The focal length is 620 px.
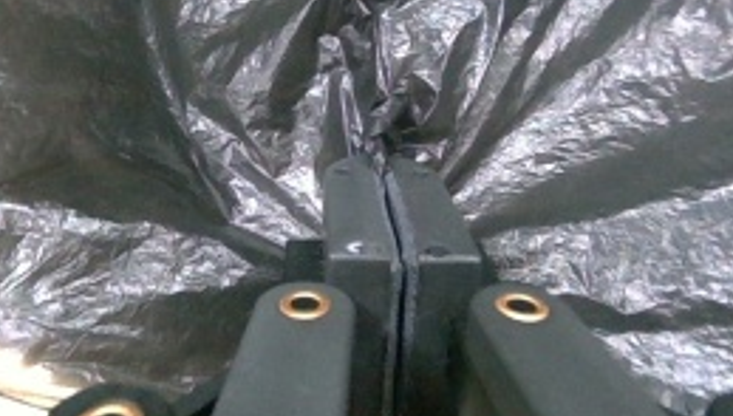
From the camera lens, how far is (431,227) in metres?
0.081

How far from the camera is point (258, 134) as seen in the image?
0.108 meters

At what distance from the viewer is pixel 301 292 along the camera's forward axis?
0.072 metres

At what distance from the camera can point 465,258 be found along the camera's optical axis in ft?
0.249

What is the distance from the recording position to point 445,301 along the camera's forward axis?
77mm

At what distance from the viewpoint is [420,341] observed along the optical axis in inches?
3.11

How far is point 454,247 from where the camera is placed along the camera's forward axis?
7.7 cm

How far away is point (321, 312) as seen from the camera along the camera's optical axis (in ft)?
0.229

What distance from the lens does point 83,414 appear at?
0.185 ft

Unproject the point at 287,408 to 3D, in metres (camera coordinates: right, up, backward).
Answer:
(-0.007, -0.018, -0.057)
